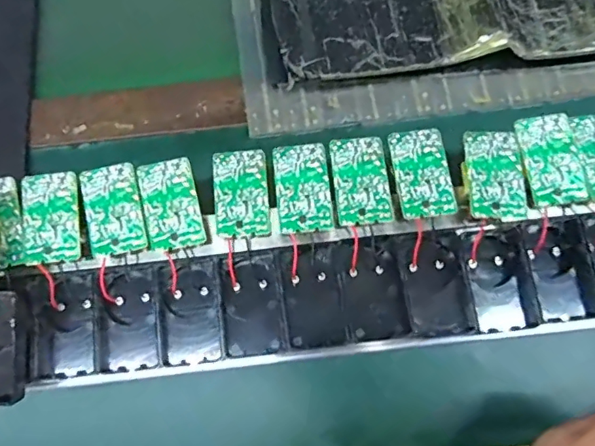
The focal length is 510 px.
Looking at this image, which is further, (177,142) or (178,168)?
(177,142)

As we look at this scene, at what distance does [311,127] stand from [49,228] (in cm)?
23.0

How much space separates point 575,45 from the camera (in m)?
0.43

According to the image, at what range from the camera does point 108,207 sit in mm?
346

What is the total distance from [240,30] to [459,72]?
0.20 m

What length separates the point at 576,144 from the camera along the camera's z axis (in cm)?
36.4

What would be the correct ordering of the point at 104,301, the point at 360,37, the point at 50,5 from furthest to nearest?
the point at 50,5 → the point at 360,37 → the point at 104,301

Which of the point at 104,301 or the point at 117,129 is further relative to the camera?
the point at 117,129

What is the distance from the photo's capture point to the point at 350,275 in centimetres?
36.6

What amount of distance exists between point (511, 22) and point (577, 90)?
3.51 inches

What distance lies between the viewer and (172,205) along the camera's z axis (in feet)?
1.14

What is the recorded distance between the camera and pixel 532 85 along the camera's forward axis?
462 millimetres

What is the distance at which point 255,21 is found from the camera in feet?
1.55

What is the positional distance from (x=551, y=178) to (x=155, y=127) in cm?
32.6

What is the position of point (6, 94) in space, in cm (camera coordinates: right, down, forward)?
(-27.2, -12.0, 45.7)

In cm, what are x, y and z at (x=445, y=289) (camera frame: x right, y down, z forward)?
(10.4, 4.7, 36.6)

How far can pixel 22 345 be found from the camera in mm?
322

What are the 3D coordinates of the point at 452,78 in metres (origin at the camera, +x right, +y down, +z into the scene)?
(0.138, -0.130, 0.461)

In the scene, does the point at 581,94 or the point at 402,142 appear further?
the point at 581,94

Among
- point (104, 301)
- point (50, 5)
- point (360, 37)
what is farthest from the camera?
point (50, 5)

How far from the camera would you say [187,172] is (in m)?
0.35

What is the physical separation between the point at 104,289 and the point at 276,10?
0.904 ft

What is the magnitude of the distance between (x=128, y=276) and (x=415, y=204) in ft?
0.69
